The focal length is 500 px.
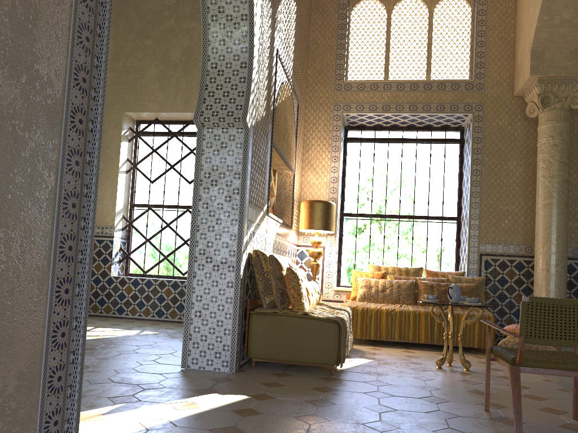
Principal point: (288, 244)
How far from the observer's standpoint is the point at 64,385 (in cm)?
275

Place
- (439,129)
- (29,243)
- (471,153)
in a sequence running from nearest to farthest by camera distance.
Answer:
(29,243) → (471,153) → (439,129)

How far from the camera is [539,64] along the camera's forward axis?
9.62m

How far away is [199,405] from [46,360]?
7.63 ft

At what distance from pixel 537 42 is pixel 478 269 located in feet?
15.0

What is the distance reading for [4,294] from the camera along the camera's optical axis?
228 centimetres

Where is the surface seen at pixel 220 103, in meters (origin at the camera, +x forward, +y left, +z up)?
(6.38, 0.87, 1.80)

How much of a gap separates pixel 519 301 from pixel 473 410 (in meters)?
6.14

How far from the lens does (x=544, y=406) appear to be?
17.9ft

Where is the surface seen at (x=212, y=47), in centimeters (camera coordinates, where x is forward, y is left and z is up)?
(651, 100, 257)

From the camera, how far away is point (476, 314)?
934cm

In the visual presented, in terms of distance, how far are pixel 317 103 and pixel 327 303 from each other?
4.92 metres

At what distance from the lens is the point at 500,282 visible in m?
10.5

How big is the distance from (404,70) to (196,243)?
293 inches

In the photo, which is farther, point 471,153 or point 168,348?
point 471,153

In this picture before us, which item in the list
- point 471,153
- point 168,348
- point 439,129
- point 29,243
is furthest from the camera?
point 439,129

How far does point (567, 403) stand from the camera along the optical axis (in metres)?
5.64

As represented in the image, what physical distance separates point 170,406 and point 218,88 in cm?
398

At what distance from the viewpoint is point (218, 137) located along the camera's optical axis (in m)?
6.45

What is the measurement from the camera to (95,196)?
2912 millimetres

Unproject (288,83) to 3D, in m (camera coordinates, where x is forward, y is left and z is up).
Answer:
(9.08, 0.01, 2.92)

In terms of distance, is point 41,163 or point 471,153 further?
point 471,153

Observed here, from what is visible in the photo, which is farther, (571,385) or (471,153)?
(471,153)
